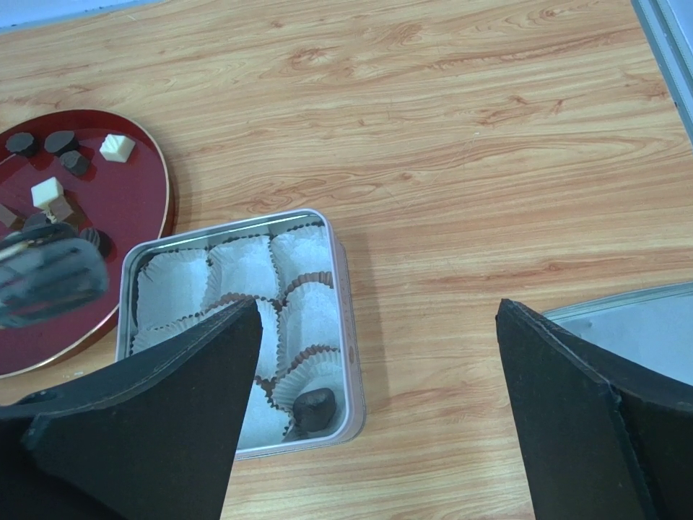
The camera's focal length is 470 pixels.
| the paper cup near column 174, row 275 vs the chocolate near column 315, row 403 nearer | The chocolate. |
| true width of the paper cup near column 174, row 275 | 6 centimeters. |
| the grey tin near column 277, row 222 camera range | 40 centimeters. |
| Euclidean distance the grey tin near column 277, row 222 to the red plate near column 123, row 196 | 21 centimeters. |
